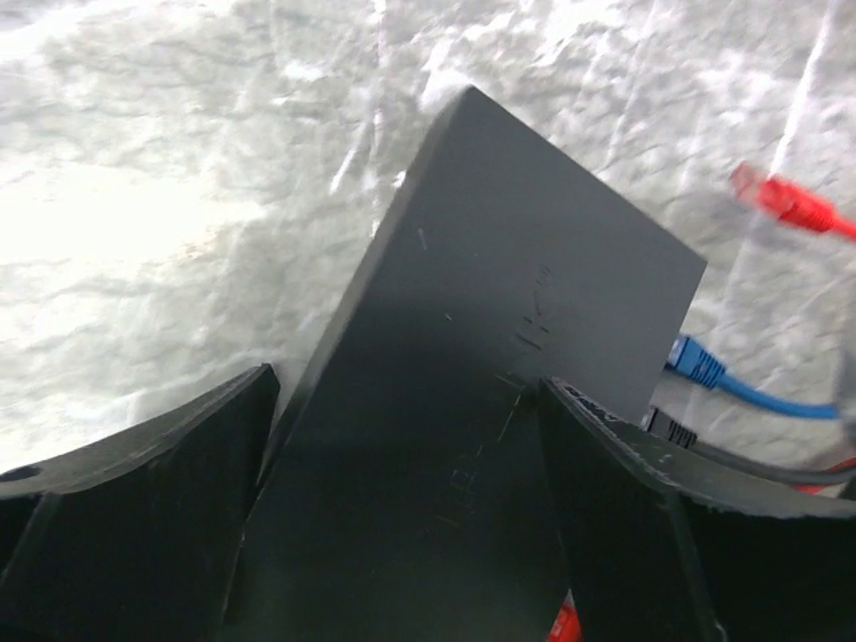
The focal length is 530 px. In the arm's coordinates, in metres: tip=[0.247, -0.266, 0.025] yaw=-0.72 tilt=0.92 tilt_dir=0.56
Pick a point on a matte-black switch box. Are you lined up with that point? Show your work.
Matte-black switch box: pixel (510, 268)
Where the gripper would land, going straight down: (405, 386)
Gap right in the image: about 0.028 m
Gap up in the image: about 0.034 m
Image right, in the arm's axes = (cos(yaw), sin(yaw)) = (cos(-0.72), sin(-0.72)) = (0.752, -0.659)
Image up, in the arm's axes = (-sin(yaw), cos(yaw)) = (0.659, 0.752)
Move = gap right * image right + gap up * image up = 0.028 * (0.752, -0.659) + 0.034 * (0.659, 0.752) = (0.043, 0.007) m
Goal = tip + move = (0.247, -0.266) + (0.043, 0.007) = (0.290, -0.259) m
Distance to move = sqrt(0.043^2 + 0.007^2) = 0.044 m
Lined up (within 0.02 m)? 0.044 >= 0.02, so no
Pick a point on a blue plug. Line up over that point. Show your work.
Blue plug: pixel (694, 361)
Where the gripper would land, going straight down: (405, 386)
Gap right in the image: about 0.117 m
Gap up in the image: about 0.004 m
Image right, in the arm's axes = (cos(yaw), sin(yaw)) = (cos(-0.72), sin(-0.72)) = (0.752, -0.659)
Image up, in the arm's axes = (-sin(yaw), cos(yaw)) = (0.659, 0.752)
Move = gap right * image right + gap up * image up = 0.117 * (0.752, -0.659) + 0.004 * (0.659, 0.752) = (0.091, -0.074) m
Goal = tip + move = (0.247, -0.266) + (0.091, -0.074) = (0.338, -0.340) m
Distance to move = sqrt(0.091^2 + (-0.074)^2) = 0.117 m
Lined up before the move (within 0.02 m)? 0.117 >= 0.02, so no
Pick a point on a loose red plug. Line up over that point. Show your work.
Loose red plug: pixel (789, 199)
Where the gripper would land, going straight down: (405, 386)
Gap right in the image: about 0.168 m
Gap up in the image: about 0.070 m
Image right, in the arm's axes = (cos(yaw), sin(yaw)) = (cos(-0.72), sin(-0.72)) = (0.752, -0.659)
Image up, in the arm's axes = (-sin(yaw), cos(yaw)) = (0.659, 0.752)
Move = gap right * image right + gap up * image up = 0.168 * (0.752, -0.659) + 0.070 * (0.659, 0.752) = (0.172, -0.058) m
Goal = tip + move = (0.247, -0.266) + (0.172, -0.058) = (0.419, -0.324) m
Distance to move = sqrt(0.172^2 + (-0.058)^2) = 0.182 m
Lined up before the move (within 0.02 m)? 0.182 >= 0.02, so no
